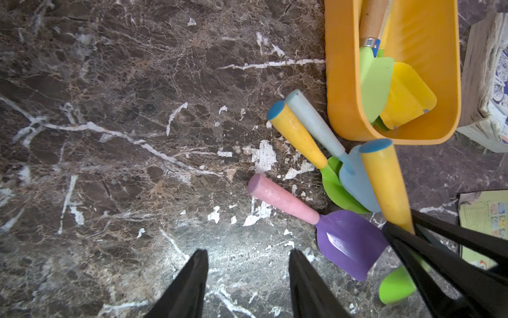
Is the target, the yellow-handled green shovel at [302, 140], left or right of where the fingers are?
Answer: The yellow-handled green shovel at [302, 140]? right.
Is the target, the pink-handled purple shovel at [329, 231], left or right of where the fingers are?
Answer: The pink-handled purple shovel at [329, 231]? right.
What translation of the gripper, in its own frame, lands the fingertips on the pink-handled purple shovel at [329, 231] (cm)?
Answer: You'd move 11 centimetres to the right, 10 centimetres down and 11 centimetres forward.
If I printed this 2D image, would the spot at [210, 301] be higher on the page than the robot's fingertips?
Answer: No.
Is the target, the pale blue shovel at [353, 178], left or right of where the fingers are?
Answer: The pale blue shovel at [353, 178]? right.
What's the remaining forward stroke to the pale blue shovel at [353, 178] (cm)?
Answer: Looks like 14 centimetres.
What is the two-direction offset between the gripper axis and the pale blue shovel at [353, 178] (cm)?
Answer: To center the pale blue shovel at [353, 178] on the tool axis, the gripper moves 14 centimetres to the right and 4 centimetres down.
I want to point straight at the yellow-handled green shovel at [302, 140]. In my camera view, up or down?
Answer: Up.
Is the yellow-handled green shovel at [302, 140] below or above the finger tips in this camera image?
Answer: In the camera image, the yellow-handled green shovel at [302, 140] is above the finger tips.
